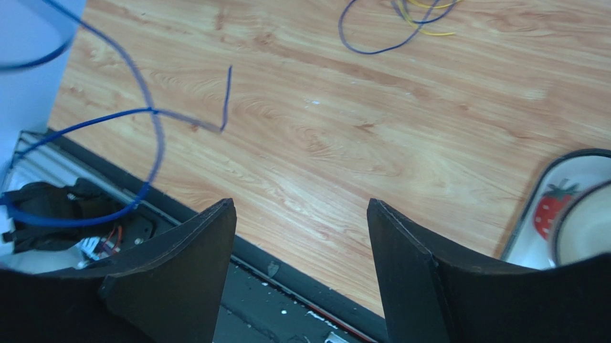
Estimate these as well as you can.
<question>how much further forward from the gripper tips to the strawberry-patterned tray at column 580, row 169</question>
<answer>0.107 meters</answer>
<question>How far left or right of the fingertips is the strawberry-patterned tray?</question>
<answer>right: 0.270 meters</answer>
